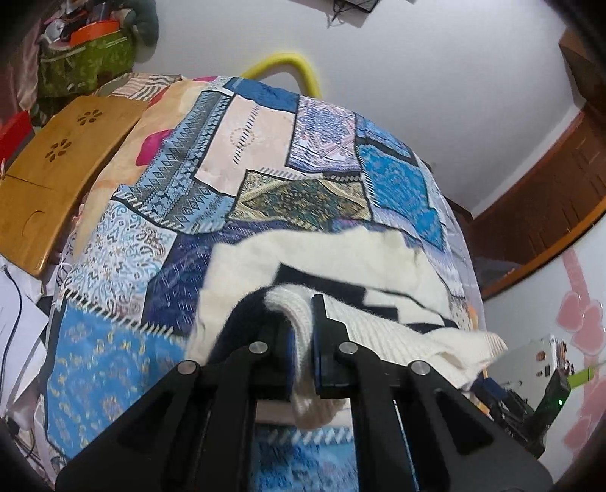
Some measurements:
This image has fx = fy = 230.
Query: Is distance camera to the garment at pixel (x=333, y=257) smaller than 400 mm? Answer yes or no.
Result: Yes
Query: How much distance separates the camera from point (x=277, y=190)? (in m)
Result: The camera sees point (x=277, y=190) at a depth of 0.427 m.
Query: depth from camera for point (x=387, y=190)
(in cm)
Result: The distance between the lens and point (x=387, y=190) is 48.2 cm.
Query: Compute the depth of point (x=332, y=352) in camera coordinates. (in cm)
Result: Seen from the camera, point (x=332, y=352) lies at a depth of 7.7 cm.
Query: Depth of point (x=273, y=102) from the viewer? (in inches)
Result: From the viewpoint of this photo, point (x=273, y=102) is 21.5 in away.
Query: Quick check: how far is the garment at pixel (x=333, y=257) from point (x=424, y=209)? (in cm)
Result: The real-world distance between the garment at pixel (x=333, y=257) and point (x=424, y=209) is approximately 40.9 cm.
